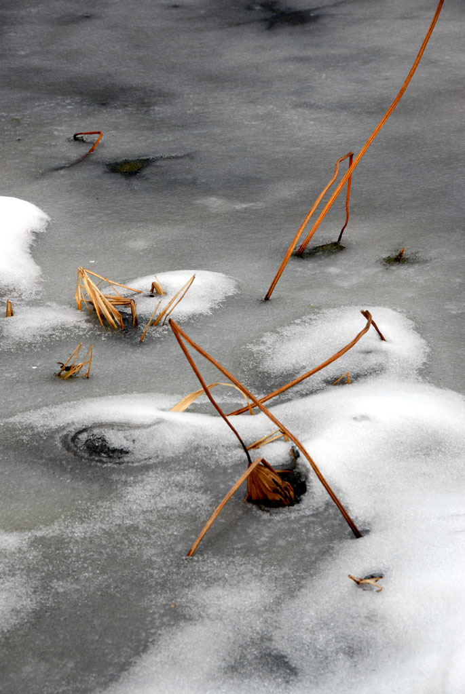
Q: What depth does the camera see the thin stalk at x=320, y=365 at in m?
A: Approx. 1.70 metres
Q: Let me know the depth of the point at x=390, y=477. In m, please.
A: Approx. 1.67 metres
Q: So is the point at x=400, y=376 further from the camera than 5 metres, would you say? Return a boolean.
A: False
